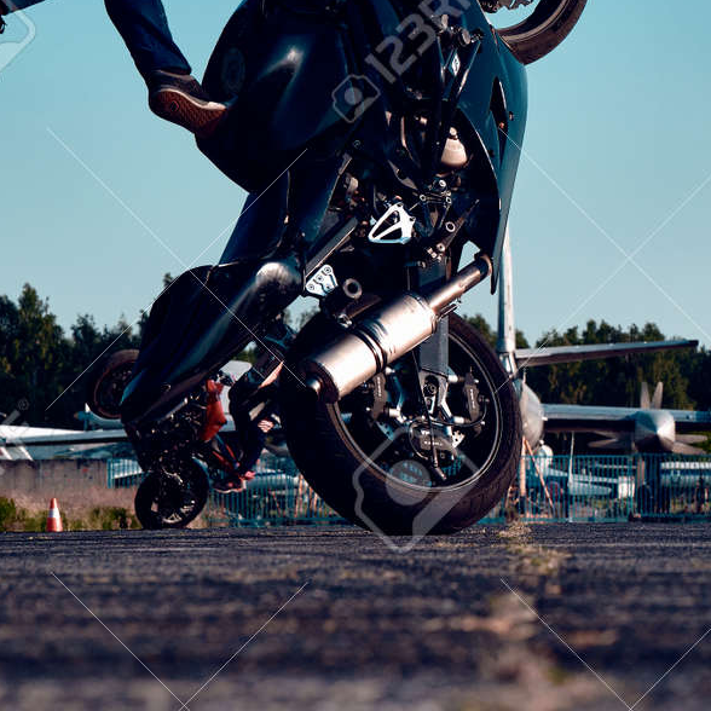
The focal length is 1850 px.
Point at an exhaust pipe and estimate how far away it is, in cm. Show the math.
Location: (387, 335)
Edges: (308, 388), (490, 262)
Size in pixels = sqrt((490 - 308)^2 + (388 - 262)^2) = 221 px
Physical size ≈ 51.7 cm
Distance = focal length * physical size / size in pixels = 1850 * 51.7 / 221 = 432.8 cm
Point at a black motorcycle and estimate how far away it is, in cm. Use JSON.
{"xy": [362, 175], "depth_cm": 461.6}
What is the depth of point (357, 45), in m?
4.521
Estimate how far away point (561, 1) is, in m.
5.476
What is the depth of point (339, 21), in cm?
453.9
